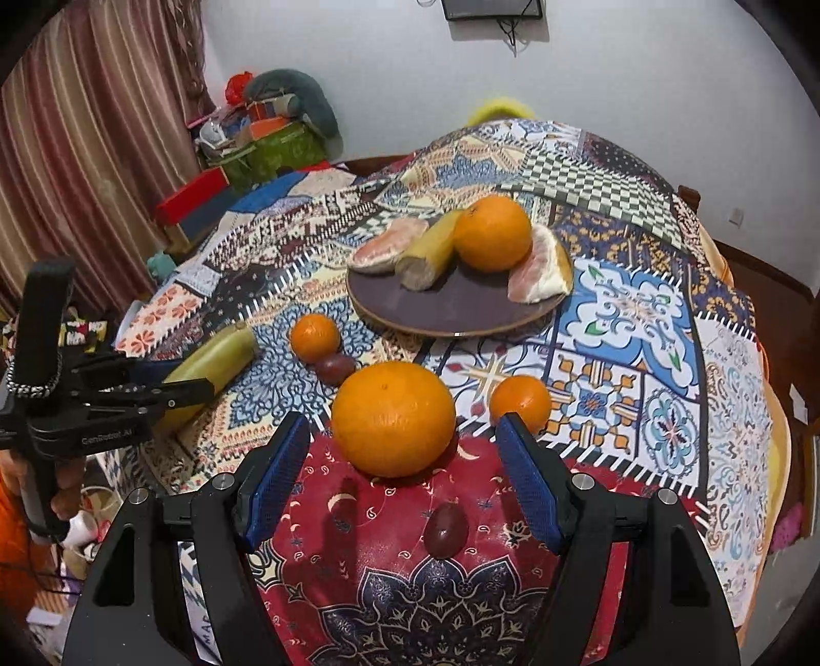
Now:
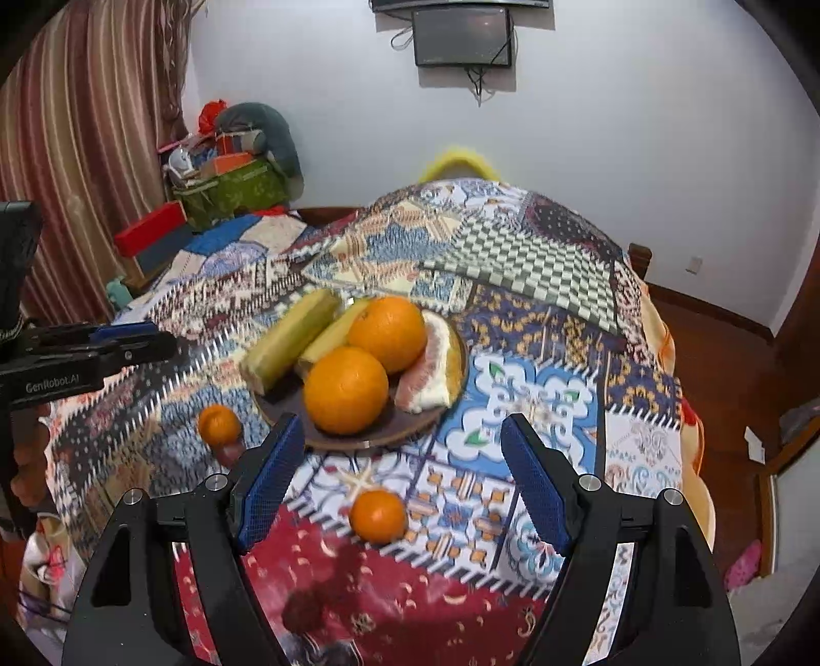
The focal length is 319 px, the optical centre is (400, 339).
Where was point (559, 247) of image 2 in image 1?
[620, 177]
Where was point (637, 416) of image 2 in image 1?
[720, 323]
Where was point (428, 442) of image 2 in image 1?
[551, 333]
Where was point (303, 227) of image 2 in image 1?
[352, 177]
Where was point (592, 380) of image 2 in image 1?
[678, 288]
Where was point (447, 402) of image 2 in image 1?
[565, 291]
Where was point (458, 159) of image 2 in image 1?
[499, 108]
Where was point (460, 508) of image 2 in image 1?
[595, 395]
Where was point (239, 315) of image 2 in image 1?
[316, 240]
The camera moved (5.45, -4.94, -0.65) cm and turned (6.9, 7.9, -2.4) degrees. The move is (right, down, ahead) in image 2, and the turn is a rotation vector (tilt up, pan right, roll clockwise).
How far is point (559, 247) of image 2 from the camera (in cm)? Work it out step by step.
Same point in image 1: (620, 177)
Lens distortion: too large to triangulate
Depth ≈ 45.3 cm
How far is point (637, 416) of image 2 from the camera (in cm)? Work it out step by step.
Same point in image 1: (720, 323)
Lens distortion: too large to triangulate
Depth ≈ 22.4 cm
